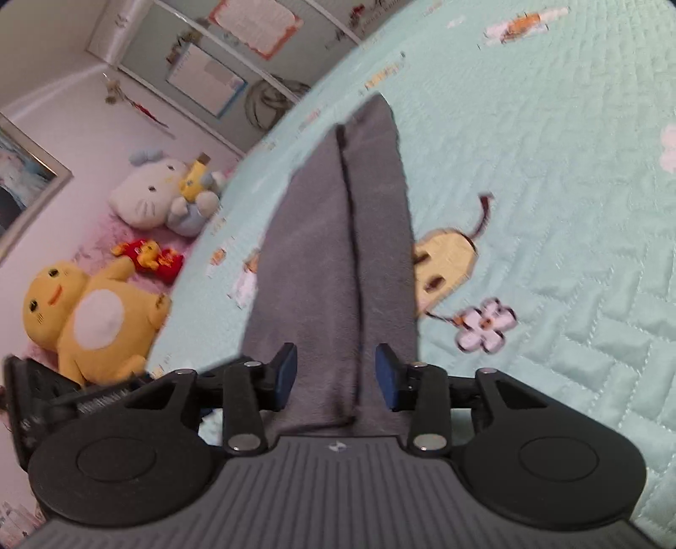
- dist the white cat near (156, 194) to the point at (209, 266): 82.2 centimetres
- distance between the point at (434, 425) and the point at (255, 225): 62.2 centimetres
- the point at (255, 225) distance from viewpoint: 63.6 centimetres
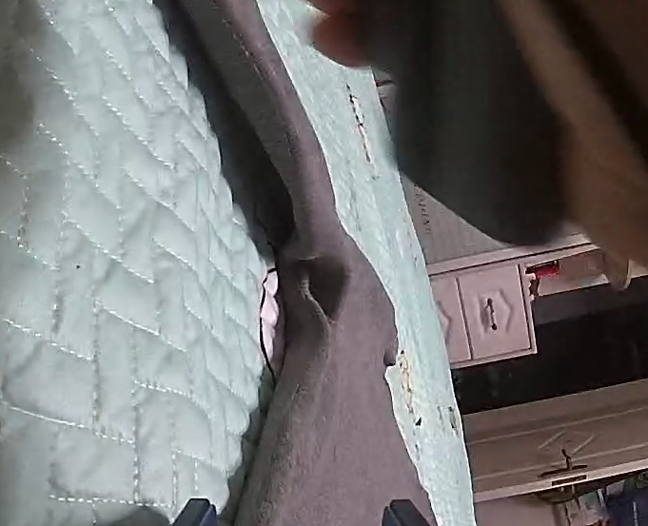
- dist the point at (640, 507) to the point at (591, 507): 24.9 centimetres
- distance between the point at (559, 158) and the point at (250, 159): 19.5 centimetres
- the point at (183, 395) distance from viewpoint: 18.4 centimetres
